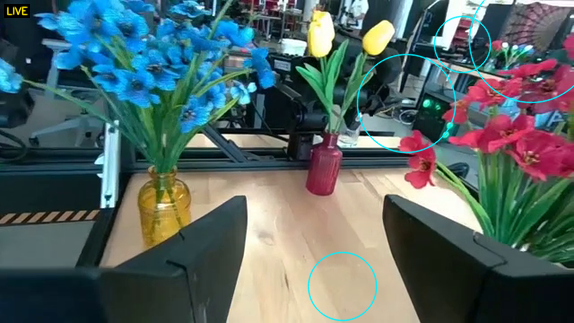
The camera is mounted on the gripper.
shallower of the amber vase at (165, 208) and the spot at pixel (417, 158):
spot at pixel (417, 158)
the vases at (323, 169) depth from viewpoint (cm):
56.2
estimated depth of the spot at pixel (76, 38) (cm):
24.4
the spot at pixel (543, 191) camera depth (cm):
22.1
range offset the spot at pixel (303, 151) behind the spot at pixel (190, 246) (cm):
58.6
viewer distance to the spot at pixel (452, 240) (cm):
7.0
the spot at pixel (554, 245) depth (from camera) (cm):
23.3
